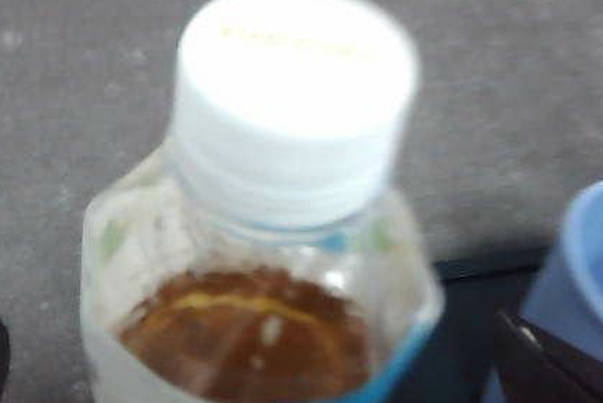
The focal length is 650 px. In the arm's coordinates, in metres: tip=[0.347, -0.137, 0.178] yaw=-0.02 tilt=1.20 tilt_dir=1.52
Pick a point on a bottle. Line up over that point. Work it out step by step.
Bottle: at (257, 307)
Spot straight below the gripper: (258, 333)
Error right in the picture ≈ -0.001 m
Error up in the picture ≈ 0.003 m
Picture right, in the arm's axes = (cos(yaw), sin(yaw)) = (cos(-0.02), sin(-0.02)) = (1.000, -0.020)
Picture up, in the arm's axes = (-sin(yaw), cos(yaw)) = (0.020, 1.000)
Move = error right × picture right + error up × picture up = -0.001 × (1.000, -0.020) + 0.003 × (0.020, 1.000) = (-0.001, 0.003) m
New position = tip + move = (0.347, -0.137) + (-0.001, 0.003) = (0.346, -0.134) m
Length of the move = √((-0.001)² + 0.003²) = 0.003 m
Lined up before moving (within 0.02 m)? 0.003 < 0.02, so yes
